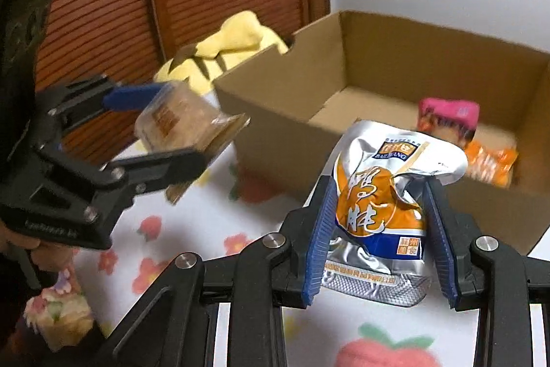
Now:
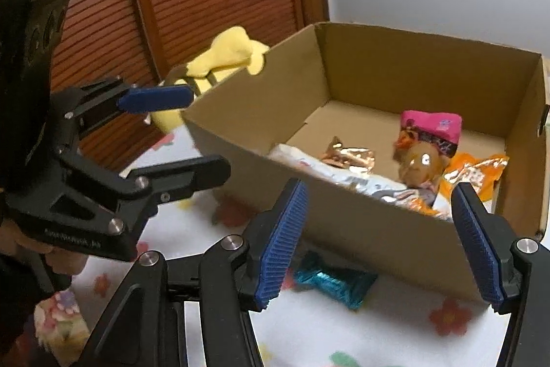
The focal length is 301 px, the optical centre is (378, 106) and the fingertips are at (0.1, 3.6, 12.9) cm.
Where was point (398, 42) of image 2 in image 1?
[420, 33]
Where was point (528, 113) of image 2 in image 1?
[541, 108]
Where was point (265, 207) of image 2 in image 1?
[292, 181]
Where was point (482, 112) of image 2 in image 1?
[496, 105]
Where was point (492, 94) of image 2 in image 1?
[506, 89]
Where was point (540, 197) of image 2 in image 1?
out of view
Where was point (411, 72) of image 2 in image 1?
[432, 63]
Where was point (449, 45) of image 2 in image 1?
[468, 39]
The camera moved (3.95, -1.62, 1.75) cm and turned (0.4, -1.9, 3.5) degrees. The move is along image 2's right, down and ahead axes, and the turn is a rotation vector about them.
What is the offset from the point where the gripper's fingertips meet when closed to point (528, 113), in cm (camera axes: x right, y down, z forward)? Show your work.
In image 1: (541, 108)
Lens distortion: too large to triangulate
Estimated depth ≈ 27.6 cm
Right of the camera ≈ 15.1 cm
Down from the camera ≈ 0.7 cm
Offset = (right, down, depth) - fingertips = (15.1, 0.7, 27.6) - (0.1, 3.6, 12.9) = (15.0, -2.9, 14.7) cm
Between the fingers? no
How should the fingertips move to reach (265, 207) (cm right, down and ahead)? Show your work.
In image 1: (292, 181)
Lens distortion: too large to triangulate
Estimated depth ≈ 25.5 cm
Right of the camera ≈ -10.6 cm
Down from the camera ≈ 9.4 cm
Offset = (right, down, depth) - fingertips = (-10.6, 9.4, 25.5) - (0.1, 3.6, 12.9) = (-10.7, 5.8, 12.6) cm
Between the fingers? no
